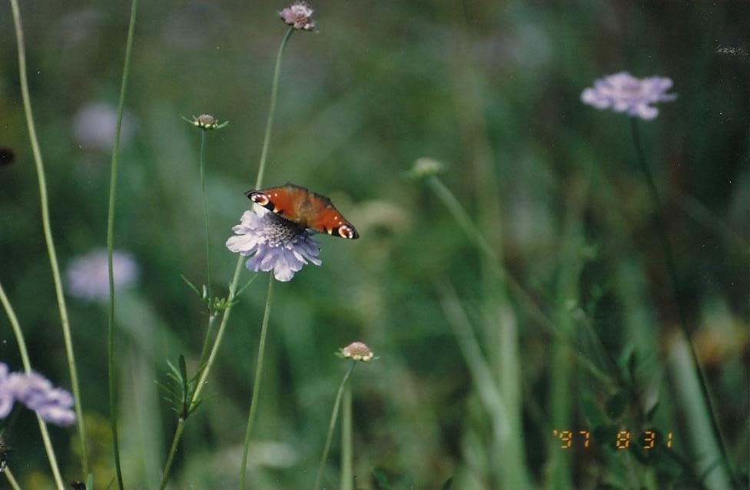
Operator: Depth to the slender stem located at (206, 213), please. Report lengths in centimeters.
Robot: about 36.0 cm
Operator: What's the distance to the pale purple scabiosa flower located at (629, 94) from the camera position (centimeters)?
Robot: about 49.2 cm
Operator: Depth reading at the green flower stem located at (509, 277) (centimeters)?
Robot: about 50.4 cm
Operator: Need depth of point (705, 13) from the camera. Report lengths in centimeters.
Robot: about 68.4 cm
